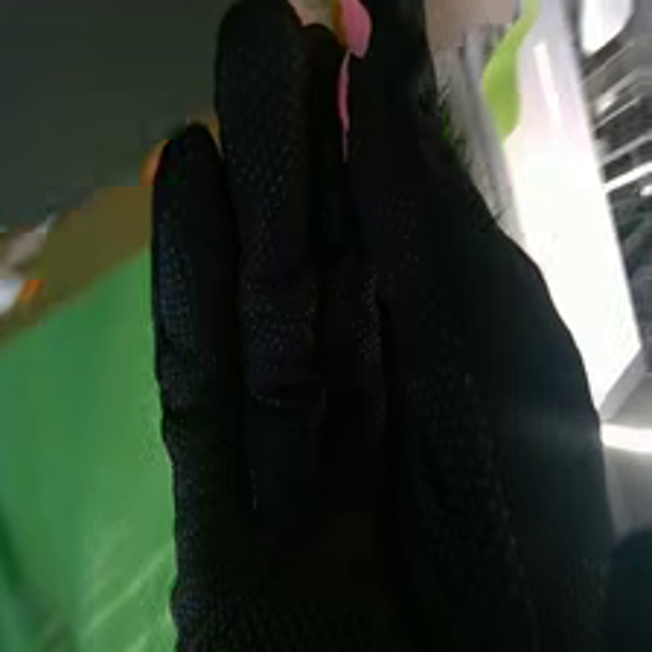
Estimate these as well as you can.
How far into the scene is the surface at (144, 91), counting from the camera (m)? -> 0.22 m
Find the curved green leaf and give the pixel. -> (507, 77)
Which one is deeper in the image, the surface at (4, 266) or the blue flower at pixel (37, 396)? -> I don't see any blue flower in this image.
